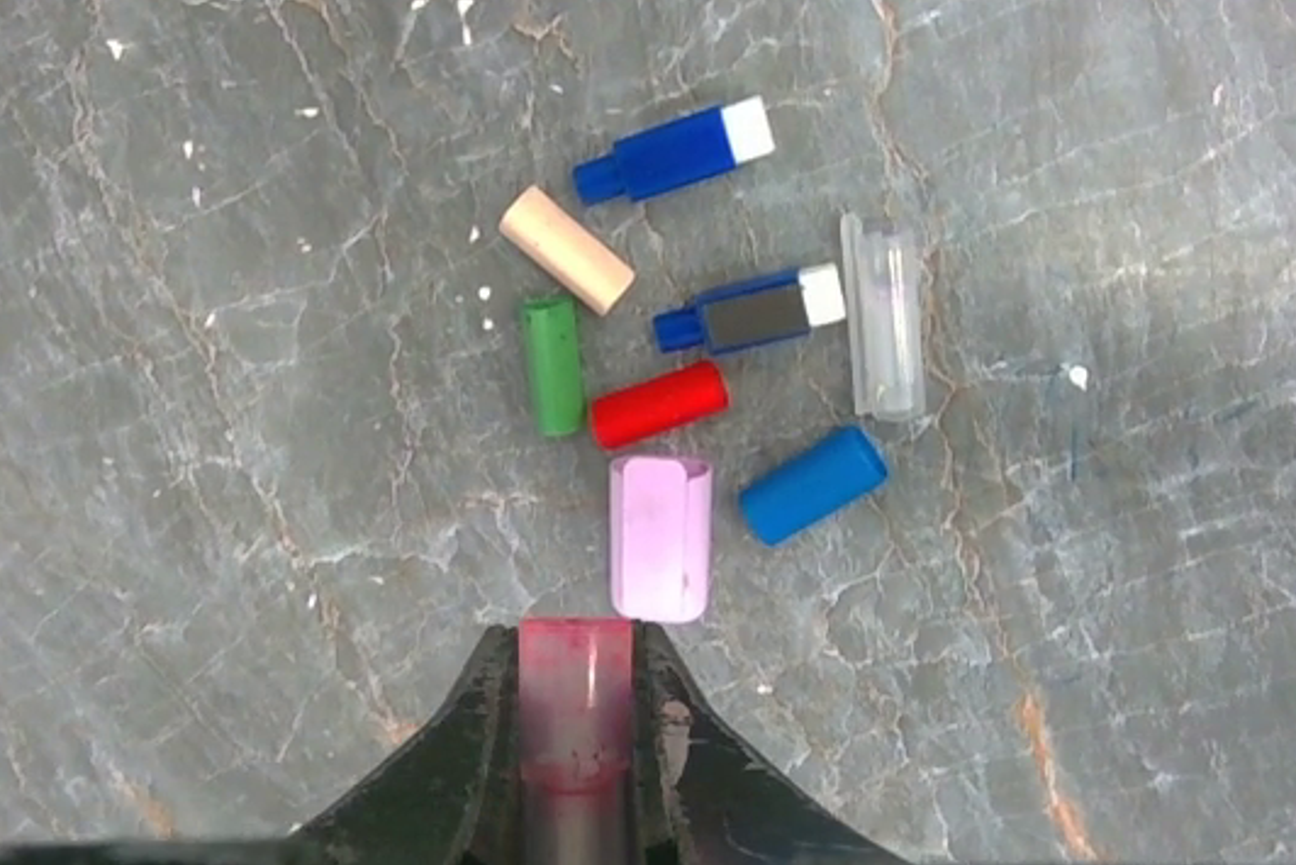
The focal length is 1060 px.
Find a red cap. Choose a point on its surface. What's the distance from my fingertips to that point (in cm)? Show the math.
Where the fingertips would meet: pixel (579, 644), depth ≈ 14.9 cm
Red cap: pixel (658, 405), depth ≈ 23.7 cm
Ahead = object depth - fingertip depth = 23.7 - 14.9 = 8.8 cm
Right of the fingertips ≈ 1.7 cm
Down from the fingertips ≈ -4.3 cm
Total distance = √(ahead² + right² + down²) = √(8.8² + 1.7² + (-4.3)²) = 9.9 cm
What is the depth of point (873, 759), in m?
0.274
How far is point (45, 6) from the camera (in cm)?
23.8
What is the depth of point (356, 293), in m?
0.251
